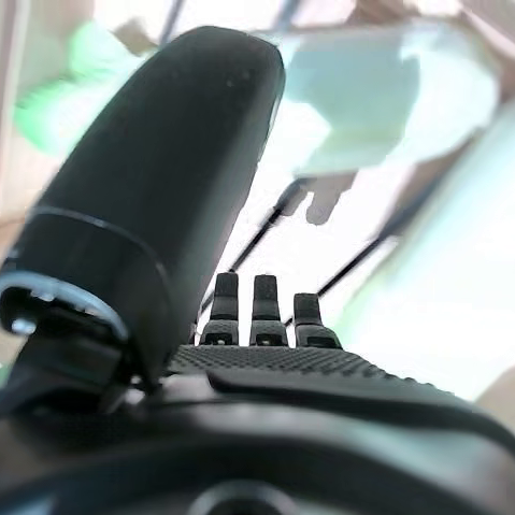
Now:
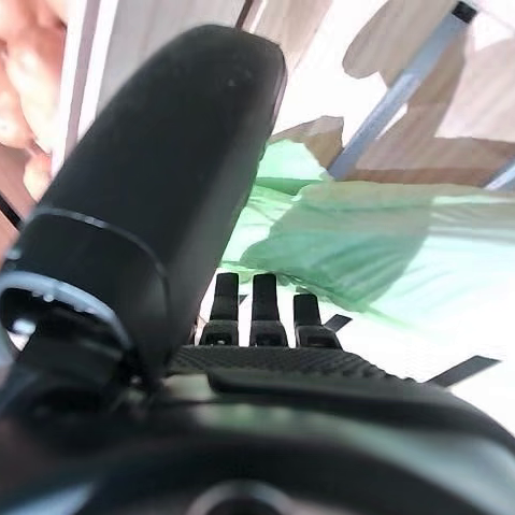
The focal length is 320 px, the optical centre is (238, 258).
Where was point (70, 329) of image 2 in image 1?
on the gripper
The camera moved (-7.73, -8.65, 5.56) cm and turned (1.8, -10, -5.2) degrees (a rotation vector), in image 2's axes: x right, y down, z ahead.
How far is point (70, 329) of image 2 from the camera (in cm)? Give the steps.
In image 1: it moves with the camera, so can't triangulate
Depth by eye: about 5.4 cm
